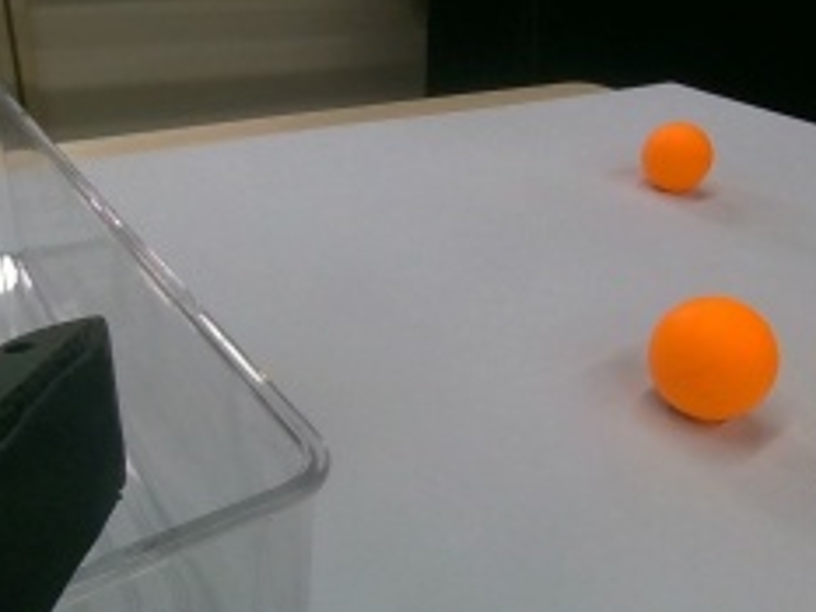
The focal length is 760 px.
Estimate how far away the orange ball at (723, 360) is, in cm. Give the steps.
True size ≈ 3.7 cm
Endpoints: (649, 360), (775, 360)
Size in the image = 775 - 649 = 126 px
Distance from the camera = focal length · true size / size in the image = 760 · 3.7 / 126 = 22.3 cm
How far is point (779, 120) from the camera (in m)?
0.60
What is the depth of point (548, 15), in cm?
134.8
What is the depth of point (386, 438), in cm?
23.2
